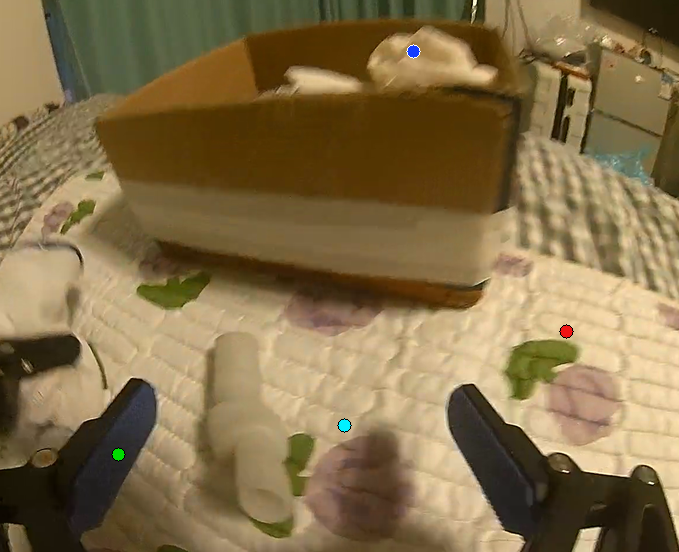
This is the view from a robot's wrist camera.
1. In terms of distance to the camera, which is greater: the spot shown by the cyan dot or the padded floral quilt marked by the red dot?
It would be the padded floral quilt marked by the red dot.
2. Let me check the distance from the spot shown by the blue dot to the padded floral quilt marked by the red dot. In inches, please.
Around 6.8 inches.
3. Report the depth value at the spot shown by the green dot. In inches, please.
Somewhere near 2.9 inches.
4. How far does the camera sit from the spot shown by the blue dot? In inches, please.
It's about 6.7 inches away.
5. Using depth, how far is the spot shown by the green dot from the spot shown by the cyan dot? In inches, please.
Roughly 3.7 inches.
